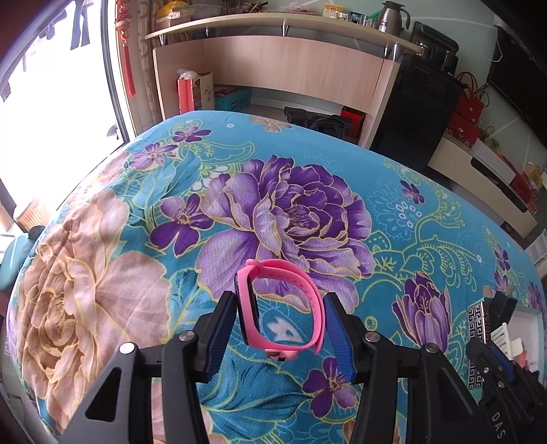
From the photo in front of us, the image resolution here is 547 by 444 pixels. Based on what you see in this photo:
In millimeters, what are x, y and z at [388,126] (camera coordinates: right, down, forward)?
(613, -632, 921)

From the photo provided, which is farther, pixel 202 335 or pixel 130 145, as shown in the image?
pixel 130 145

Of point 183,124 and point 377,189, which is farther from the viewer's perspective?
point 183,124

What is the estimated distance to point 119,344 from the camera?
0.405 ft

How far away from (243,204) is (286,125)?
0.703 ft

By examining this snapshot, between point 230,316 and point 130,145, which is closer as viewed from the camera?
point 230,316

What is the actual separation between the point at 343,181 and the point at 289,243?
0.411 feet

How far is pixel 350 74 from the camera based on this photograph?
88.7 cm

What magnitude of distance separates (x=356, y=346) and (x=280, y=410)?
0.099 metres

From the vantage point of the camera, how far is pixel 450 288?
0.187 metres

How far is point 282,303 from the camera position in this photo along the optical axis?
0.549 ft

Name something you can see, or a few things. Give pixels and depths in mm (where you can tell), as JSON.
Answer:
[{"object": "lighter", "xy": [504, 309]}, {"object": "pink wristwatch", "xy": [291, 268], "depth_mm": 131}]

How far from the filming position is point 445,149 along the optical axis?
2.766 feet

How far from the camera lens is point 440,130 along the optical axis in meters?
0.768

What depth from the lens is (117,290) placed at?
0.148 metres

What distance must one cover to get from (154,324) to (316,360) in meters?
0.132

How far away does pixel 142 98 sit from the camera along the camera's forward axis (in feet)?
2.909

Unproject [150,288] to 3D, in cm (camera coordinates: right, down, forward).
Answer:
(-11.2, 4.2, 15.8)
